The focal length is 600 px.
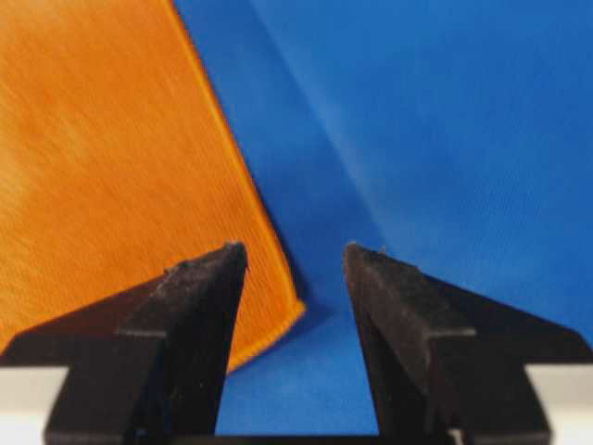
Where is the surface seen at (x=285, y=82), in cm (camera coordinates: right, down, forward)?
(-0.3, -6.7, 27.4)

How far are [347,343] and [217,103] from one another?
120 mm

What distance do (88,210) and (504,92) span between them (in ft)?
0.625

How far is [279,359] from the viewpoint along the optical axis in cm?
24.1

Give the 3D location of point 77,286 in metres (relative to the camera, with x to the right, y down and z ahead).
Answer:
(-0.088, 0.023, 0.247)

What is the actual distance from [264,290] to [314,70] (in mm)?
104

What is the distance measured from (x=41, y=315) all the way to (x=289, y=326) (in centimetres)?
10.1

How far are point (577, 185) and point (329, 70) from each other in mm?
119

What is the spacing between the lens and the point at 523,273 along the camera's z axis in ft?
0.809

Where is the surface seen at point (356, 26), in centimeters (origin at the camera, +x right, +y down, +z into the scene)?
(3.0, -9.6, 28.2)

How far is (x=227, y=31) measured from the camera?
283 mm

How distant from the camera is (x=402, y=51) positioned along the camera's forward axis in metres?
0.277

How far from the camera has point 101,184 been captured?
10.23 inches

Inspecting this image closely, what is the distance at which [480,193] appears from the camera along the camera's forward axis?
25.7 centimetres

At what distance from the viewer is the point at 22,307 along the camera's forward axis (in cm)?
24.4

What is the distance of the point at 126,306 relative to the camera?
97 mm

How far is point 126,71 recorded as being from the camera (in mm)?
275

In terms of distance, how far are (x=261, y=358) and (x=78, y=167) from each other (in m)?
0.115
